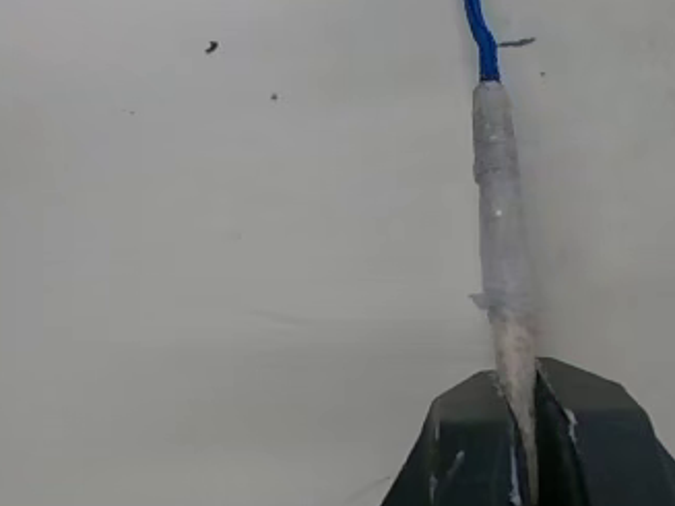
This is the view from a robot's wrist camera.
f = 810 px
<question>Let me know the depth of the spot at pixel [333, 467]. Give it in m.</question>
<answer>0.098</answer>
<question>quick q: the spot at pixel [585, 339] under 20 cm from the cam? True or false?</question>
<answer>true</answer>
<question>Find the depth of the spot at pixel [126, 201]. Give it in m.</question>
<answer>0.124</answer>
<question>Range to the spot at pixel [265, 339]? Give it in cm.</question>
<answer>10.8</answer>
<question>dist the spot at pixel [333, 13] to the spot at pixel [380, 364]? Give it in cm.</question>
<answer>6.0</answer>
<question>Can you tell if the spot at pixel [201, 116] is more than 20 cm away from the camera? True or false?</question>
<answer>false</answer>
